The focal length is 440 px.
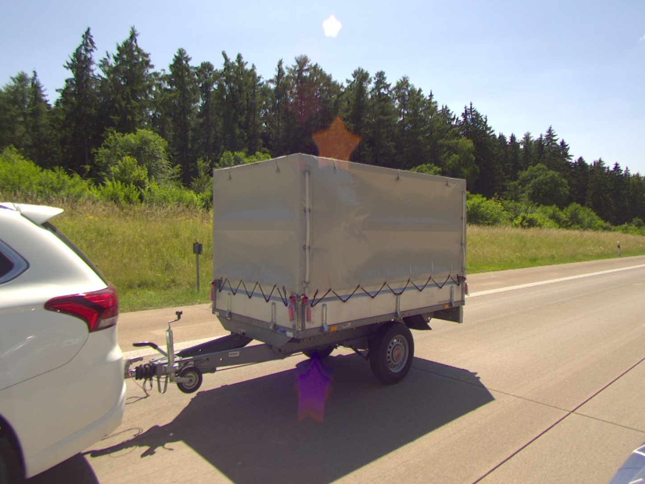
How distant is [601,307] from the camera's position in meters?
9.24

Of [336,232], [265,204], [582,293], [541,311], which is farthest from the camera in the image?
[582,293]

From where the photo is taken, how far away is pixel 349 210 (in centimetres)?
387

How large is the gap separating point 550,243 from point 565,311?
90.0 ft

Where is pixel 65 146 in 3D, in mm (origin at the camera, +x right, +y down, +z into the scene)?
(-32853, -11722, 54356)

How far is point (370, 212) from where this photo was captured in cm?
400

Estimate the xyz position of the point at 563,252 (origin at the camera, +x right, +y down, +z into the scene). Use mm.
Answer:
(15478, 627, 29946)

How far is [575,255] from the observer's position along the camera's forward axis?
90.7 ft

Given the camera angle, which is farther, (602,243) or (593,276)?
(602,243)

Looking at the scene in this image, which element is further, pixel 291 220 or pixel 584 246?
pixel 584 246

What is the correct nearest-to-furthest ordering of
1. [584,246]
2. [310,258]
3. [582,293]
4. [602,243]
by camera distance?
[310,258] → [582,293] → [584,246] → [602,243]

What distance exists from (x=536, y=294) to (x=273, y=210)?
844 cm

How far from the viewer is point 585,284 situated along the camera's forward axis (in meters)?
13.1

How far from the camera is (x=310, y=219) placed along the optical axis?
420cm

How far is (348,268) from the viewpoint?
386 cm

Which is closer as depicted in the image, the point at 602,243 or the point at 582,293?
the point at 582,293

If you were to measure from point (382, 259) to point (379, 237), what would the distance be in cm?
22

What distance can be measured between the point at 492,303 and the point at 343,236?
689 centimetres

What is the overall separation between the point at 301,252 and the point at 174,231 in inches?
56.8

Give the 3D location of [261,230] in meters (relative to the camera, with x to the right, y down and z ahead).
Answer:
(-0.67, -0.12, 4.81)

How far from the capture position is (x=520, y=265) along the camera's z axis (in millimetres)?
19919

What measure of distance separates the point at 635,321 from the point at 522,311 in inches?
65.8

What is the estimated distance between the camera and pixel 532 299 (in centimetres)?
1004
